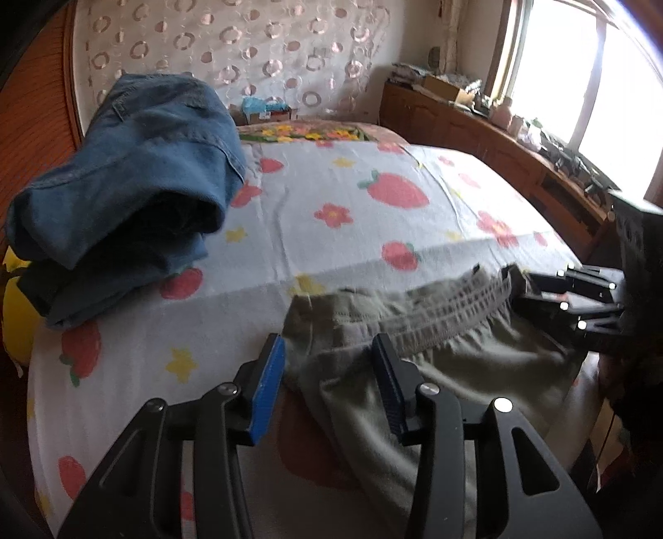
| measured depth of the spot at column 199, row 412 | 0.061m. |
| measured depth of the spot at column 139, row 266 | 0.118m. |
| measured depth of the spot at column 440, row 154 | 0.388m. |
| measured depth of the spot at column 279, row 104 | 1.536m. |
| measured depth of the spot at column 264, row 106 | 1.485m. |
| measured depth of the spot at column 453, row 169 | 0.354m. |
